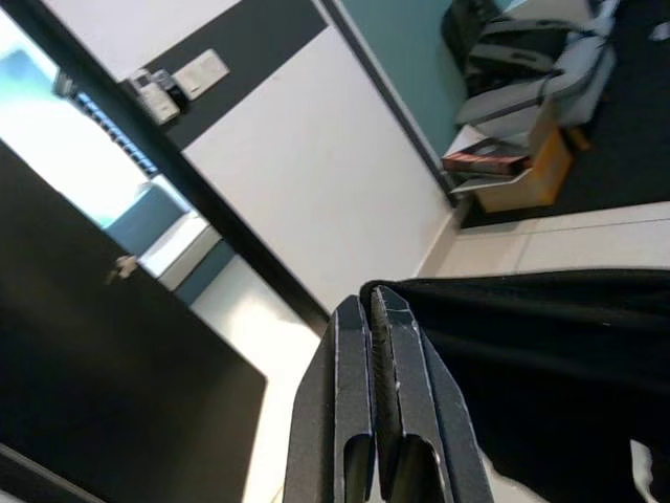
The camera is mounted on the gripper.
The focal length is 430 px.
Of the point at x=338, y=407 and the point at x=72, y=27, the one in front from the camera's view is the point at x=338, y=407.
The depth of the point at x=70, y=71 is 940 millimeters.
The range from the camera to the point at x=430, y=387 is 75 millimeters.
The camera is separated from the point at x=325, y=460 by 64 millimeters.
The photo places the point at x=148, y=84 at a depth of 973 millimeters.
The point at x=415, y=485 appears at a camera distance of 67 millimeters.
